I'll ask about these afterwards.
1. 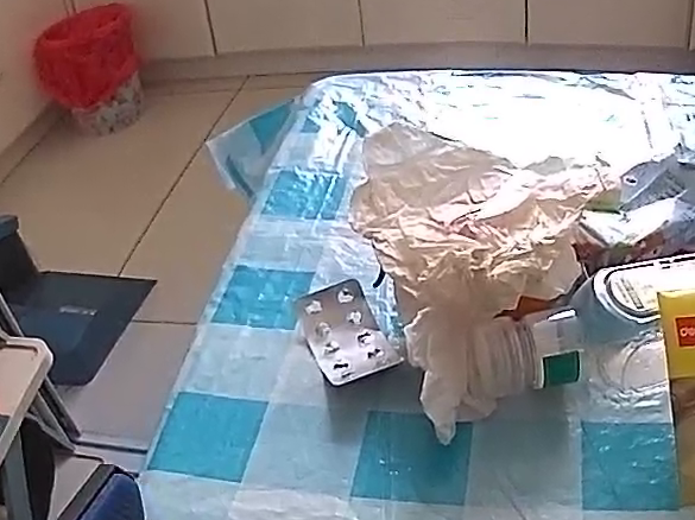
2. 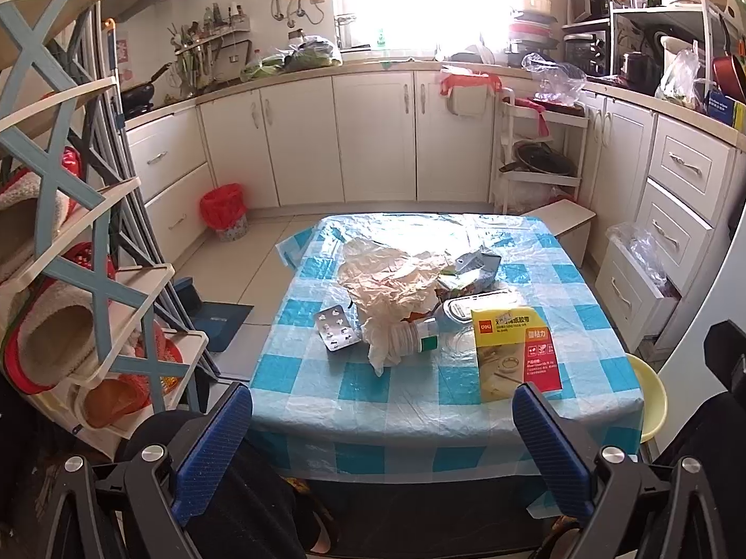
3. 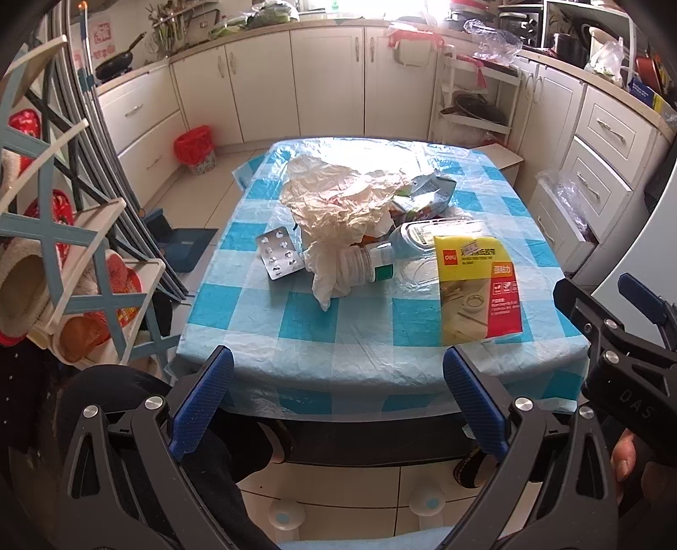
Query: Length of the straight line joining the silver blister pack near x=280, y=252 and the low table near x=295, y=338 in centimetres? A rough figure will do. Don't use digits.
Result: twelve centimetres
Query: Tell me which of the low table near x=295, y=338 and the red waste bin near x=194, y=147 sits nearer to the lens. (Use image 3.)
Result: the low table
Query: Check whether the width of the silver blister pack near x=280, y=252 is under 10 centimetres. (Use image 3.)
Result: yes
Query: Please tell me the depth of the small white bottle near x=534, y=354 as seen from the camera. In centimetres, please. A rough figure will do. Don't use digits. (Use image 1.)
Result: thirty-six centimetres
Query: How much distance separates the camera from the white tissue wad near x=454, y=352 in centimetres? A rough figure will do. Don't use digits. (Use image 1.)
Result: thirty-seven centimetres
